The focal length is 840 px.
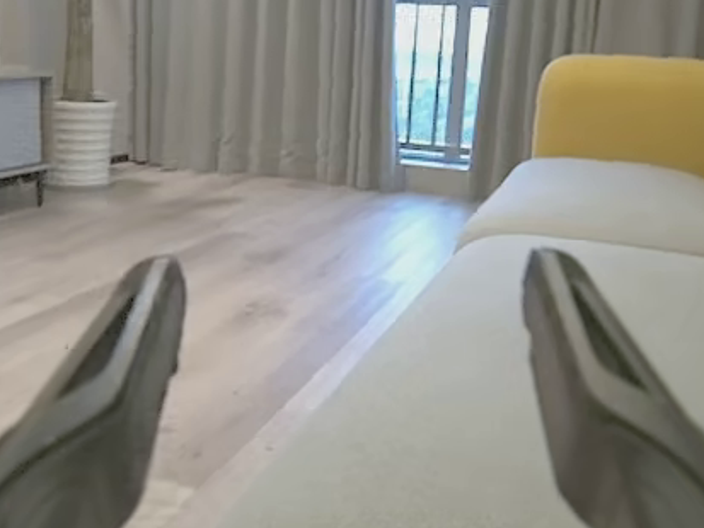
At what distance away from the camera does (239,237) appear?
277.6 centimetres

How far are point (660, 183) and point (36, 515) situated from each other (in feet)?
7.218

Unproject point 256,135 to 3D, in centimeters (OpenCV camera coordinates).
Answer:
(-44.2, -59.5, 384.3)

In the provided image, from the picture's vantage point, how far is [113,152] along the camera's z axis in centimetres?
405.0

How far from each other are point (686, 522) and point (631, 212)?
1.744 meters

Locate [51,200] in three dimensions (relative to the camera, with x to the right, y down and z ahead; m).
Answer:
(-1.128, -0.241, 3.133)

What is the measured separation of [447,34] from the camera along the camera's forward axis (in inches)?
143.00

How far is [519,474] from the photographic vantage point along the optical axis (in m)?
0.639

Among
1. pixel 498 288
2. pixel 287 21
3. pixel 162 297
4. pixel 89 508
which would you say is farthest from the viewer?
pixel 287 21

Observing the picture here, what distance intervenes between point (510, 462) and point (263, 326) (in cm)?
135.0

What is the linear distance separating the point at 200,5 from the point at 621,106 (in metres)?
2.101

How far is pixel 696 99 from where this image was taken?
2430 millimetres

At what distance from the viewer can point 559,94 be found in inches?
103.00

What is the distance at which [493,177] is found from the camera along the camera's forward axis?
356.4 cm

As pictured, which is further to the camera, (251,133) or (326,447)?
(251,133)

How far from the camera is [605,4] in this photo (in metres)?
3.274

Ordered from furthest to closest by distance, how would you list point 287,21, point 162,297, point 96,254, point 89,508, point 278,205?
point 287,21, point 278,205, point 96,254, point 162,297, point 89,508

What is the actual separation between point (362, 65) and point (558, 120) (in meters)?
1.244

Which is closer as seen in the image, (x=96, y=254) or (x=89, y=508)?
(x=89, y=508)

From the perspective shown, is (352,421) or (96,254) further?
(96,254)

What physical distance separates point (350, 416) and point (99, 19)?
3.369 m

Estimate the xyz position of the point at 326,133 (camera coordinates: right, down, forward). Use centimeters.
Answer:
(-11.6, -58.7, 374.2)

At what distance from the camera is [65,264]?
7.693 ft
